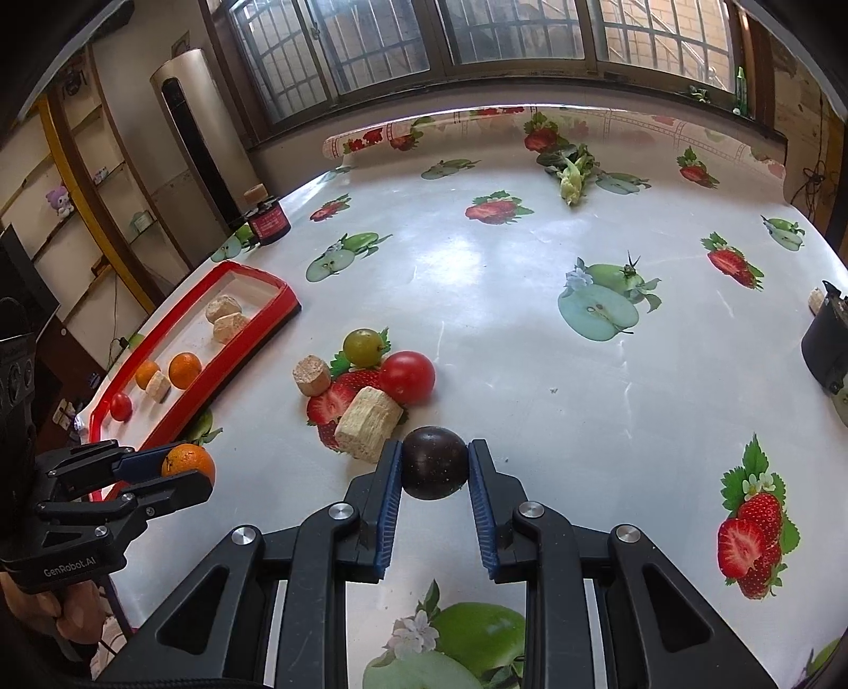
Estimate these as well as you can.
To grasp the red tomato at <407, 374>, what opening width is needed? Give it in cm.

3.1 cm.

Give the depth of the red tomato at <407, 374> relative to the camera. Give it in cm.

17.8 cm.

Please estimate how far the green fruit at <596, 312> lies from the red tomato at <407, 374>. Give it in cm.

13.8 cm.

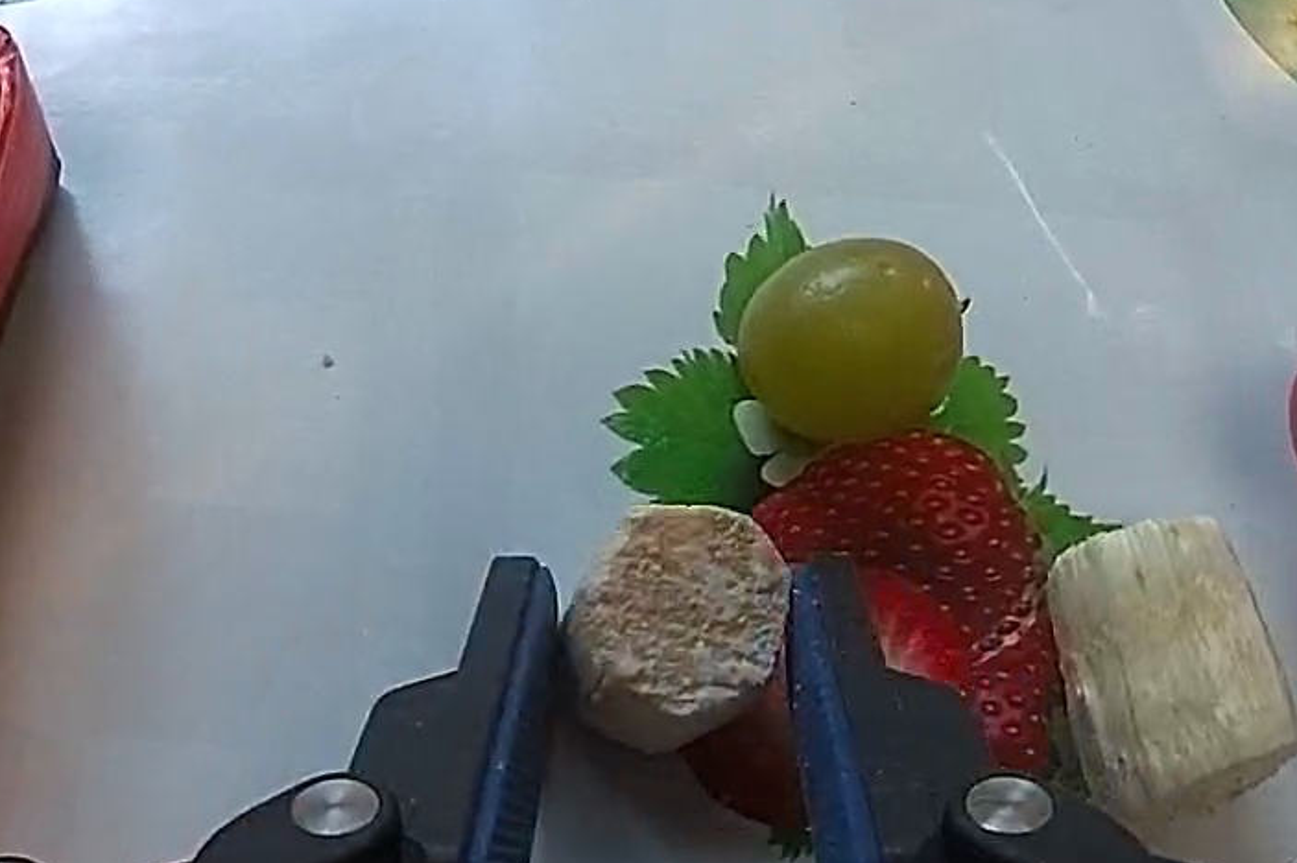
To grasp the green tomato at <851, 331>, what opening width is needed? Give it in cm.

2.8 cm.

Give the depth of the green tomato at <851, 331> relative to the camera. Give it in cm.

13.4 cm.

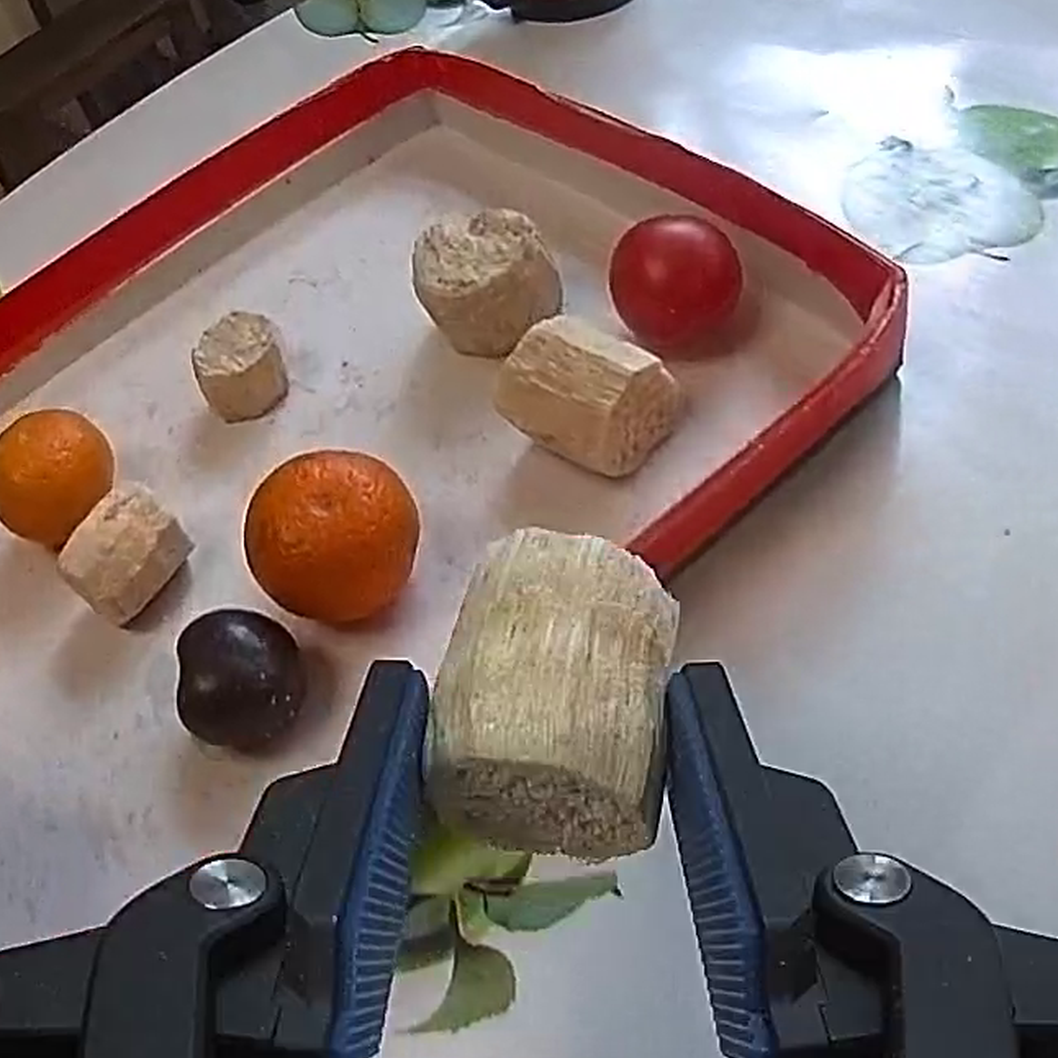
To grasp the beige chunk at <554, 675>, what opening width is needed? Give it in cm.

2.7 cm.

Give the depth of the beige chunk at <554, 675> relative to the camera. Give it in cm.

11.3 cm.

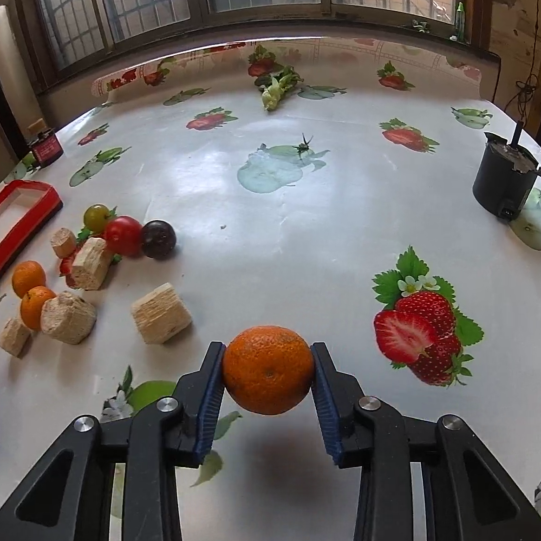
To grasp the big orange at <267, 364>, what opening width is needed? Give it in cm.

3.3 cm.

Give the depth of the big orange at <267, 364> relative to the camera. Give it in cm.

9.4 cm.

